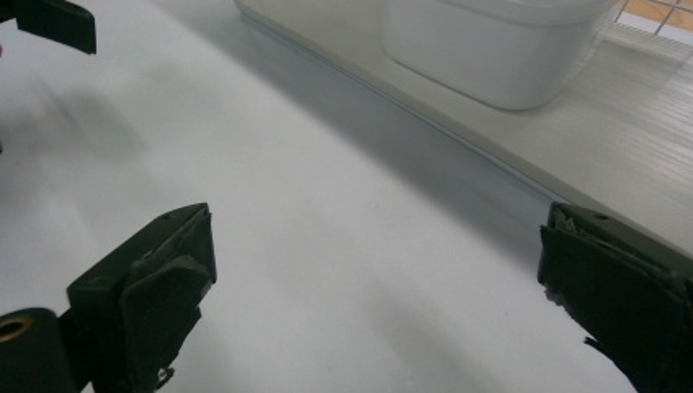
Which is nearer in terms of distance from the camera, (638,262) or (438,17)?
(638,262)

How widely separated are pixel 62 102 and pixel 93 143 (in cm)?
6.1

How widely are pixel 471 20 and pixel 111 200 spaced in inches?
8.78

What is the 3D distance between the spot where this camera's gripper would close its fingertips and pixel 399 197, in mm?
88

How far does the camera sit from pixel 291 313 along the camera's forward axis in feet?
0.540

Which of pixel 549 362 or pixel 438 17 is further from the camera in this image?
pixel 438 17

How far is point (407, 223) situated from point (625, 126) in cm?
12.9

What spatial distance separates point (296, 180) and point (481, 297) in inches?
4.58

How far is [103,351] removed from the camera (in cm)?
6.0

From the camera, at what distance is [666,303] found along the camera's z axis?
0.200ft

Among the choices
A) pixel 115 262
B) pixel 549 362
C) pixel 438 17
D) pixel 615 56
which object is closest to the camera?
pixel 115 262

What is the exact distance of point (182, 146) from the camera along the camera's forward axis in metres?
0.231

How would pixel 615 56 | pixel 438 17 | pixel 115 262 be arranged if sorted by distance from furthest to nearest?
pixel 615 56, pixel 438 17, pixel 115 262

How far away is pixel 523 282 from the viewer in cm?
16.4

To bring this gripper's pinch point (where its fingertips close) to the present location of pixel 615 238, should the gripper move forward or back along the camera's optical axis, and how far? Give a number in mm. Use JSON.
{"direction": "back", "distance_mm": 40}

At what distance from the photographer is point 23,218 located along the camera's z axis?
0.205 meters

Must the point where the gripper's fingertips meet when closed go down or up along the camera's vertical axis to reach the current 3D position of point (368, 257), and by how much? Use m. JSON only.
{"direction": "down", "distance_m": 0.024}

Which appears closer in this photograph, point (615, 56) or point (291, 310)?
point (291, 310)

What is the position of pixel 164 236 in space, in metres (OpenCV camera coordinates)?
(-0.038, 0.008, 0.073)

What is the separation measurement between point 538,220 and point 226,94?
0.220 meters

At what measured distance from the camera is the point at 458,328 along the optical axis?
155mm

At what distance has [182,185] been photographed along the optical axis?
21.3cm

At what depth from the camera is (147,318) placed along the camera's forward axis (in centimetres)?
6.5

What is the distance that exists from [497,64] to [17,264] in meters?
0.274

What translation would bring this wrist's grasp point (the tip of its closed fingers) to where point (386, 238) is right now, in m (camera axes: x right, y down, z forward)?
(0.012, 0.015, 0.072)

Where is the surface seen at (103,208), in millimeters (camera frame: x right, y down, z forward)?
(-141, 7, 206)

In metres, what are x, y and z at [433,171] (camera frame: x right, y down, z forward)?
(0.051, -0.014, 0.207)
